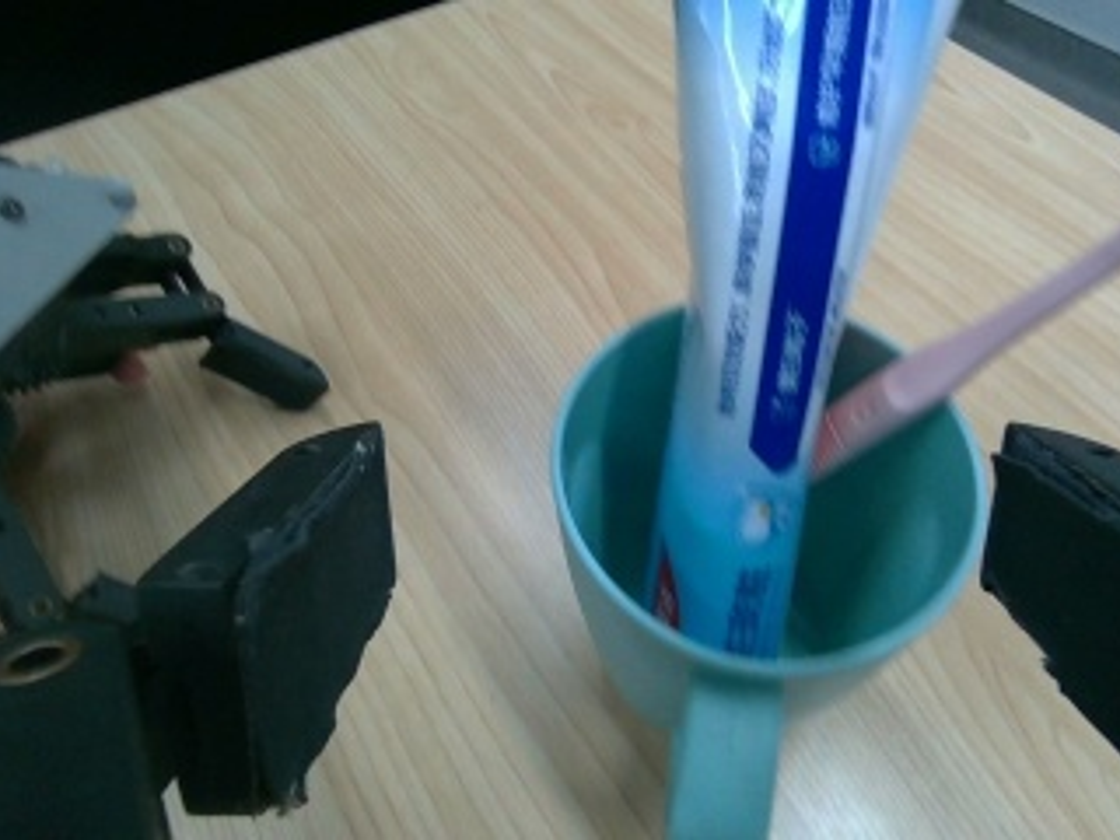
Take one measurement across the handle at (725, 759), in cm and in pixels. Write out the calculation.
Real size: about 1.8 cm
Endpoints: (672, 756), (773, 762)
Apparent size = sqrt((773 - 672)^2 + (762 - 756)^2) = 101 px
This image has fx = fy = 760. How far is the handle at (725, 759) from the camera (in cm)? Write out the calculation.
Distance from the camera = focal length * real size / apparent size = 760 * 1.8 / 101 = 13.5 cm
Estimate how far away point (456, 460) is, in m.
0.27
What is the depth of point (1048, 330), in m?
0.30
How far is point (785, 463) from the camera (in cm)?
15.1
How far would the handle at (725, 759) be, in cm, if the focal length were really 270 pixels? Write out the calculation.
Distance from the camera = focal length * real size / apparent size = 270 * 1.8 / 101 = 4.8 cm
